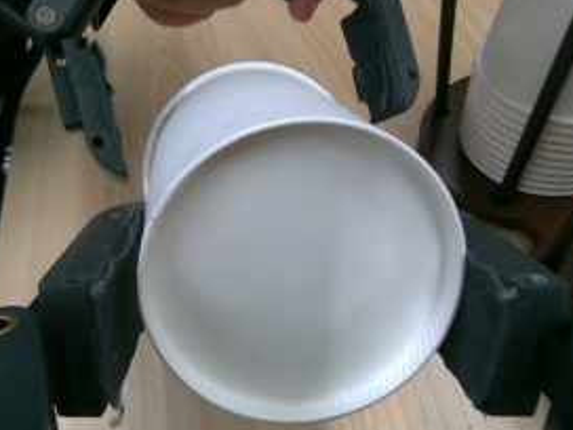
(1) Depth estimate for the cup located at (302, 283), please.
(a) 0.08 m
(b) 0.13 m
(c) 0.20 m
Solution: (a) 0.08 m
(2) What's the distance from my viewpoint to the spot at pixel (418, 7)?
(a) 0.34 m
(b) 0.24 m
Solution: (a) 0.34 m
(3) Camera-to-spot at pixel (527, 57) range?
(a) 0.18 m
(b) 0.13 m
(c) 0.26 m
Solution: (a) 0.18 m
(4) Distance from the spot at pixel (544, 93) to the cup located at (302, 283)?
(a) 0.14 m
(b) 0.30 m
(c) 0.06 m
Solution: (a) 0.14 m
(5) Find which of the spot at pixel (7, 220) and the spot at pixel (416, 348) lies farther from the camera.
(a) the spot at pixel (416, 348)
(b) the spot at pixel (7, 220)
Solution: (b) the spot at pixel (7, 220)
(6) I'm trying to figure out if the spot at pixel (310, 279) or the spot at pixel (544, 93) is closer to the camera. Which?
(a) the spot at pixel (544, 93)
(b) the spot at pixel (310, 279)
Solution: (b) the spot at pixel (310, 279)
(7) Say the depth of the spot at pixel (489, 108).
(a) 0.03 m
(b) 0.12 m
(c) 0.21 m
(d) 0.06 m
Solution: (c) 0.21 m
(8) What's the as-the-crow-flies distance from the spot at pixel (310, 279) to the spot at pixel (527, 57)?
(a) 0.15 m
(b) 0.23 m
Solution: (a) 0.15 m
